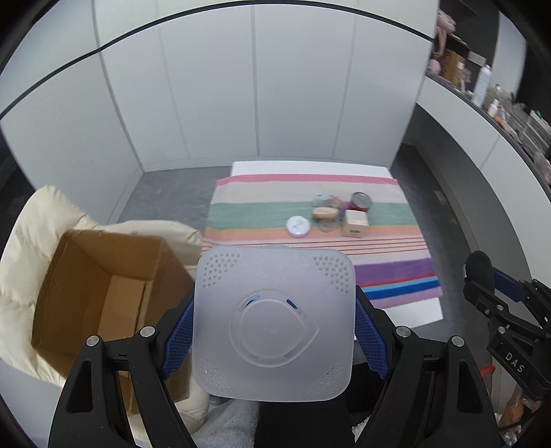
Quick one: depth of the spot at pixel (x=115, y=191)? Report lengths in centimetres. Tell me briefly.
Close to 105.4 cm.
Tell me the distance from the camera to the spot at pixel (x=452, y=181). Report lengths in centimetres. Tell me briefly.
That's 116.9 cm.
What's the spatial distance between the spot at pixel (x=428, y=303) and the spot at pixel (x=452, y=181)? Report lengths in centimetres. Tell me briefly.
139.6 cm or so.
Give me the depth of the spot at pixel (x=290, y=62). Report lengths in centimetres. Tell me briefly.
Somewhere near 77.2 cm.
